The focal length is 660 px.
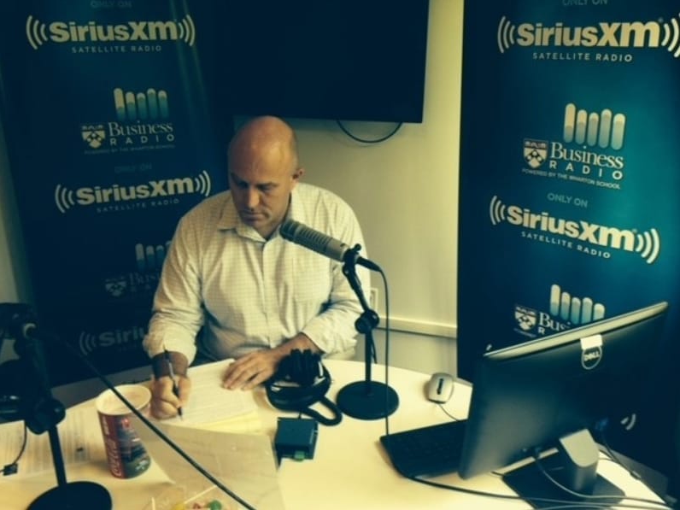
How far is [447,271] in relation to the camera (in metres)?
2.65

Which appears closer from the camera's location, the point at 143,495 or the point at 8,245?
the point at 143,495

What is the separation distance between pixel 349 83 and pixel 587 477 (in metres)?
1.67

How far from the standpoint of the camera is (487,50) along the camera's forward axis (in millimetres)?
2107

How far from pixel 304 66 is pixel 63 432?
1615mm

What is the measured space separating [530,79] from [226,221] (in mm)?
1033

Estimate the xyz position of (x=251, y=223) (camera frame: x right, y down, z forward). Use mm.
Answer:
(-259, -93, 1927)

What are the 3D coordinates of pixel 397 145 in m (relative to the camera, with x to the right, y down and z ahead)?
(0.23, -0.43, 2.58)

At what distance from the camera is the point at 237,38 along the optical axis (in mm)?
2554

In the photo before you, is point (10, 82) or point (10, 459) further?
point (10, 82)

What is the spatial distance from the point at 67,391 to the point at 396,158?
163cm

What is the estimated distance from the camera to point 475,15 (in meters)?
2.10

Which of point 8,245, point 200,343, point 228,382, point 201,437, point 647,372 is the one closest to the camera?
point 201,437

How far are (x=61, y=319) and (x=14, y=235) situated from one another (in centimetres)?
38

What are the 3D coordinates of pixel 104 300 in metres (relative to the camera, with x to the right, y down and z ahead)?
(-0.91, 0.17, 2.53)

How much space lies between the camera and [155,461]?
1.23 metres

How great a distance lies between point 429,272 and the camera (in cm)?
269

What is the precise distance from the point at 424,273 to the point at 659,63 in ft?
3.99

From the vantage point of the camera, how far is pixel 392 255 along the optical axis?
9.01 ft

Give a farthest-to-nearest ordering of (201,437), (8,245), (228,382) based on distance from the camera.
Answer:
1. (8,245)
2. (228,382)
3. (201,437)

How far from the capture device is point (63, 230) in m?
2.40

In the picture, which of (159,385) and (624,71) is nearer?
(159,385)

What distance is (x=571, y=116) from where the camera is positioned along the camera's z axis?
1983 mm
